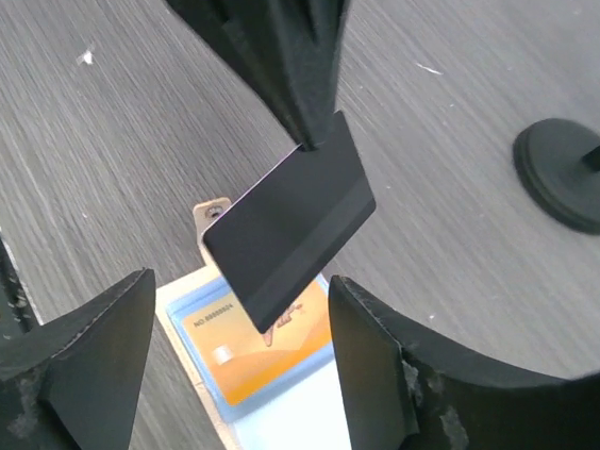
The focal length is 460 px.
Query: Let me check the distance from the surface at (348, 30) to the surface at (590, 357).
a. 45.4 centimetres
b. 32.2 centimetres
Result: b. 32.2 centimetres
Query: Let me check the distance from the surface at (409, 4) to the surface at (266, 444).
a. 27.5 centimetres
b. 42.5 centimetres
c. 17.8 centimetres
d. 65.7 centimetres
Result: b. 42.5 centimetres
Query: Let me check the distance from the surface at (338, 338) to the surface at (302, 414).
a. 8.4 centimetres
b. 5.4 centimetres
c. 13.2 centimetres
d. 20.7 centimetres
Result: c. 13.2 centimetres
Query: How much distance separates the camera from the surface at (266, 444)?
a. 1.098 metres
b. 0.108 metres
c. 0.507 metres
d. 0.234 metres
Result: d. 0.234 metres
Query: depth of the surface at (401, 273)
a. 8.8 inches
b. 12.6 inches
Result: b. 12.6 inches
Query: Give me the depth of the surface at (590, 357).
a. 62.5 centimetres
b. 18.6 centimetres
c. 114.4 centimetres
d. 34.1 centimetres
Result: d. 34.1 centimetres
